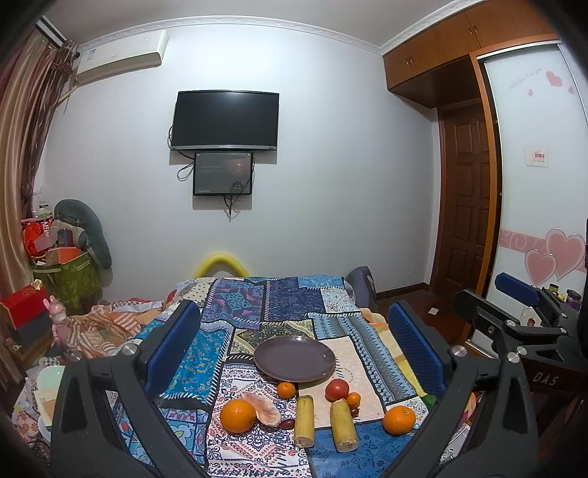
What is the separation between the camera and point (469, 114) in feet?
4.637

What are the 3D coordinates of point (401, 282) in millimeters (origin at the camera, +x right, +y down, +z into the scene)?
(1095, 469, 2113)

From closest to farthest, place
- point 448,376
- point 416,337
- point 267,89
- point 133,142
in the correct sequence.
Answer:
point 448,376 → point 416,337 → point 133,142 → point 267,89

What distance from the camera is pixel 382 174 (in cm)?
180.2

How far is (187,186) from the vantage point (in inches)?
54.60

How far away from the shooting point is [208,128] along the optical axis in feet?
4.226

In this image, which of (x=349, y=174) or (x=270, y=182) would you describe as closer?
(x=270, y=182)

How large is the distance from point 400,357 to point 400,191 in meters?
1.731

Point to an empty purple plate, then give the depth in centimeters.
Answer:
[294,359], 50.0 centimeters

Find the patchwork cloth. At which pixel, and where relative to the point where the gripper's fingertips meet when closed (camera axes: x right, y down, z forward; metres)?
(294, 305), offset (0.000, 0.204, 0.630)

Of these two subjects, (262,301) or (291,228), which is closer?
(262,301)

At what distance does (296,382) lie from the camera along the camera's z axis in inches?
15.30

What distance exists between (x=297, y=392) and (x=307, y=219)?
4.486 ft

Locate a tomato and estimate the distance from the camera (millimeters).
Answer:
[337,389], 361 millimeters

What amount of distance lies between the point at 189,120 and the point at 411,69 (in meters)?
1.792

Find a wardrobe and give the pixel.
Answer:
[533, 183]

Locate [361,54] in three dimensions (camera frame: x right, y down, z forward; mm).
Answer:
(628, -1712, 1547)

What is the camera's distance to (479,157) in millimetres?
1429

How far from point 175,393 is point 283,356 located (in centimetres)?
28.1

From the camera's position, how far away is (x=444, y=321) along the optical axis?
1561 millimetres

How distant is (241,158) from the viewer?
1.388 metres
